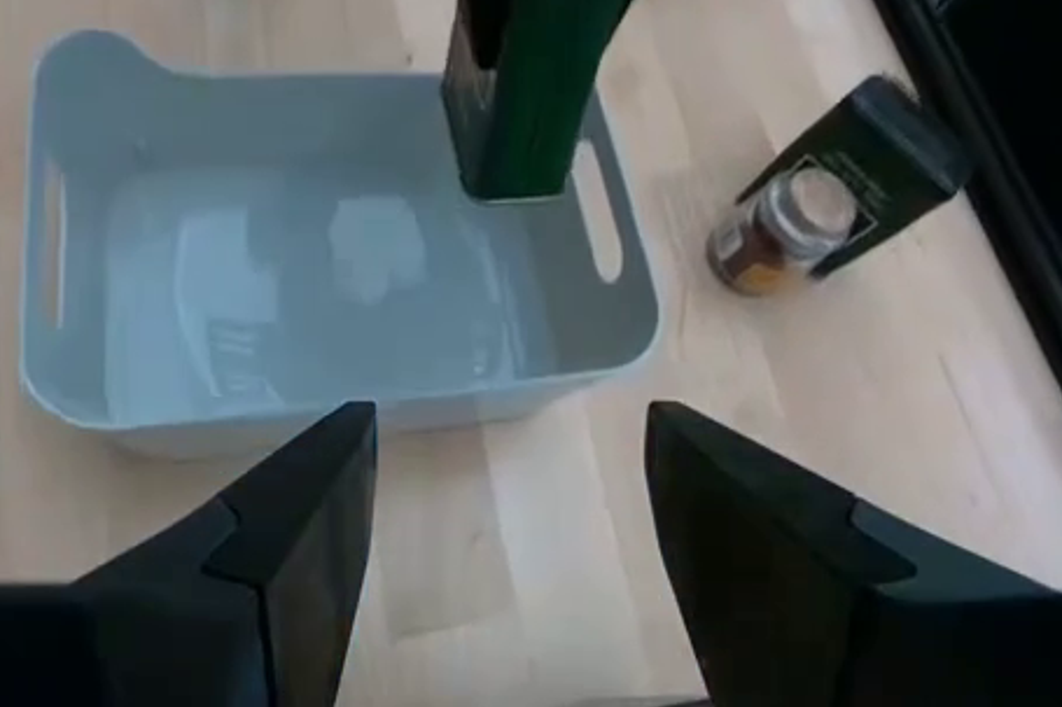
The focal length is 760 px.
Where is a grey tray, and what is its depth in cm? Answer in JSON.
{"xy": [318, 269], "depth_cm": 31.8}
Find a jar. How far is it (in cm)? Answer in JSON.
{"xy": [780, 229], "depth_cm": 31.4}
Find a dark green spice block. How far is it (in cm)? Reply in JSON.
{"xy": [538, 75], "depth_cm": 19.4}
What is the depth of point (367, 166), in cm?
34.2
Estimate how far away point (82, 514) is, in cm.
26.4
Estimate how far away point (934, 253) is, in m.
0.389
